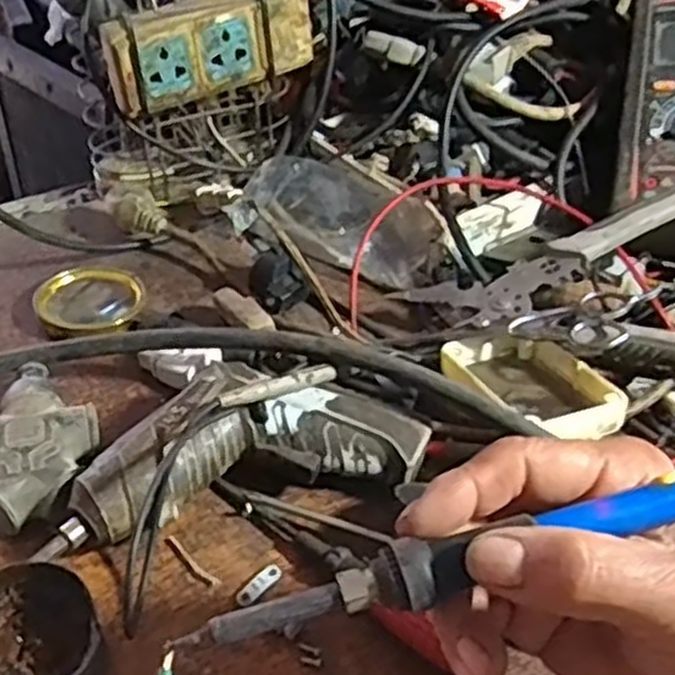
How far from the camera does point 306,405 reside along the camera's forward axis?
1.368 feet

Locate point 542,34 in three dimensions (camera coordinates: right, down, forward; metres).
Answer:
(0.151, -0.226, 0.674)

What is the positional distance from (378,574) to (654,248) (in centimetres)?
36.6

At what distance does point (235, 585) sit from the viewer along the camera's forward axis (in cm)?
37.8

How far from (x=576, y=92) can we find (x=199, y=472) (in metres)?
0.39

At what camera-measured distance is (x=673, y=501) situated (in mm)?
272

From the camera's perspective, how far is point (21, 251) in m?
0.57

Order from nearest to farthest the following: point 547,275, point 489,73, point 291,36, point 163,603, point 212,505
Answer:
1. point 163,603
2. point 212,505
3. point 547,275
4. point 291,36
5. point 489,73

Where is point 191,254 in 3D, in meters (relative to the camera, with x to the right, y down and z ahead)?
(-0.101, -0.055, 0.574)

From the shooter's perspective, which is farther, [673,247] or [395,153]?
[395,153]

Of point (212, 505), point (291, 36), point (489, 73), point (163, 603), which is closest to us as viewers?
point (163, 603)

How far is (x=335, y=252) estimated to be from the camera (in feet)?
1.88

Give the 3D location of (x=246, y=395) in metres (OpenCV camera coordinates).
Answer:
(-0.044, 0.028, 0.394)

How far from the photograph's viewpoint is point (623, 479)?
11.14 inches

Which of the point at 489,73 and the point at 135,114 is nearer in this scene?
the point at 135,114

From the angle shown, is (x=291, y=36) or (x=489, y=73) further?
(x=489, y=73)

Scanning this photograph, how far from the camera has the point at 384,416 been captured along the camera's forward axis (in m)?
0.42

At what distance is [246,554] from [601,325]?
0.725 ft

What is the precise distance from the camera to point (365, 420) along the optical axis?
0.41 meters

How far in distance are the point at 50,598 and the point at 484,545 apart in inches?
7.41

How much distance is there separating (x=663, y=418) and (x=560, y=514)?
0.763ft

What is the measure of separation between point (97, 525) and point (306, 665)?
0.11 meters

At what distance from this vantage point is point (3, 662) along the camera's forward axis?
32.4 centimetres
